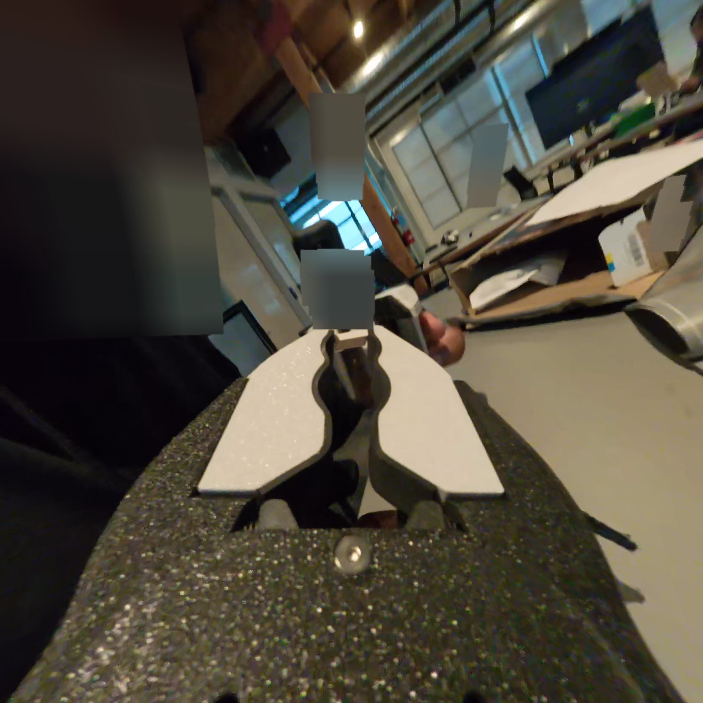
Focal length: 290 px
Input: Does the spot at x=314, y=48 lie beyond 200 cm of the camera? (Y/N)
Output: Y.
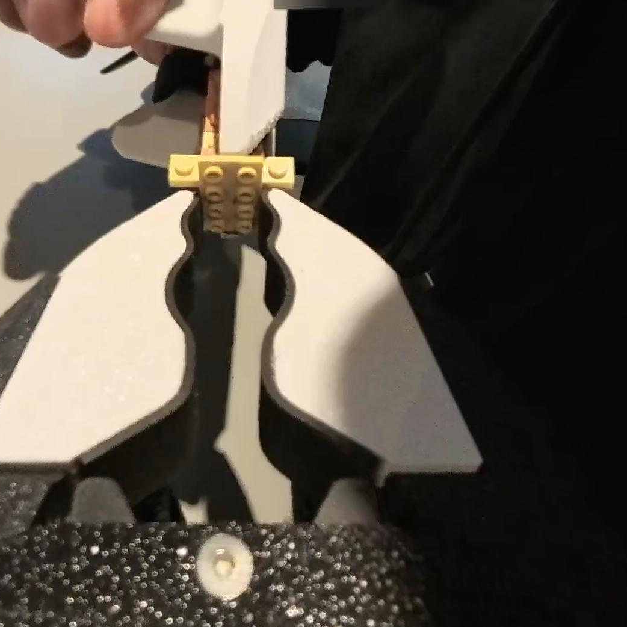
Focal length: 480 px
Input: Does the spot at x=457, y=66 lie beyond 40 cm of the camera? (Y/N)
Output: N.
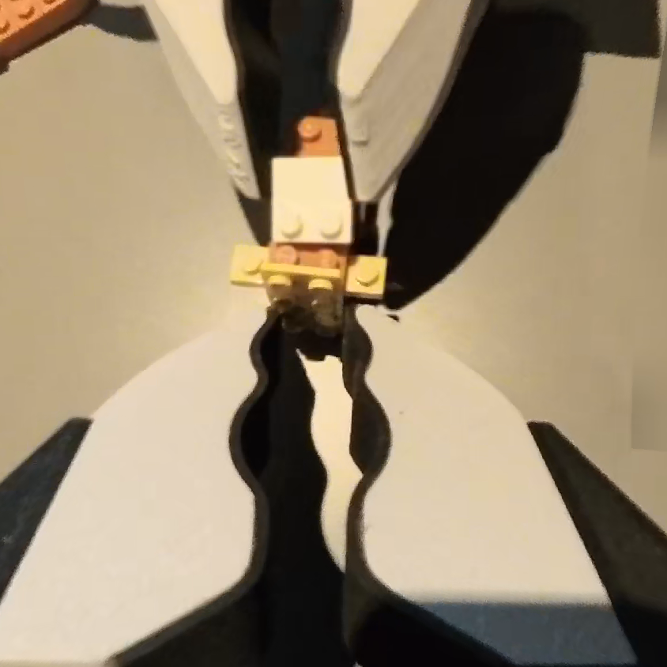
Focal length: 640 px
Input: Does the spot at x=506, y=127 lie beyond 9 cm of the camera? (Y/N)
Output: Y.
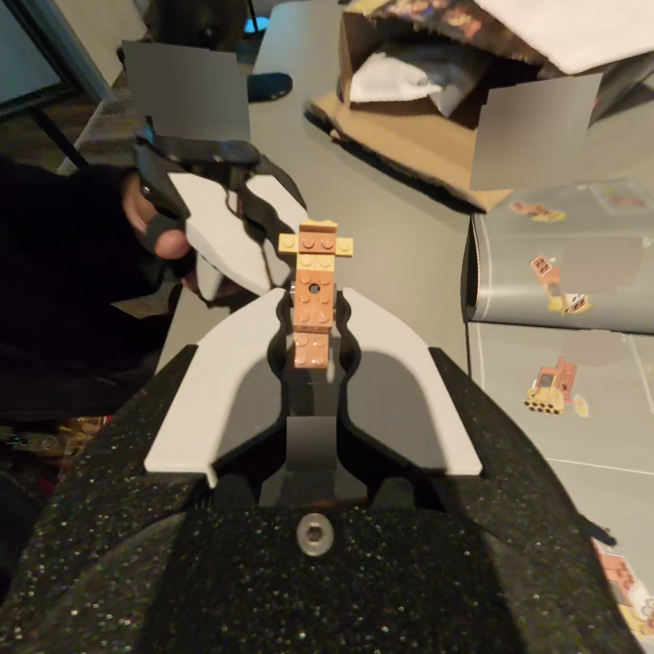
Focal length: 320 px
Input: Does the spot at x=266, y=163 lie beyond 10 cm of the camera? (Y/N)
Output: Y.
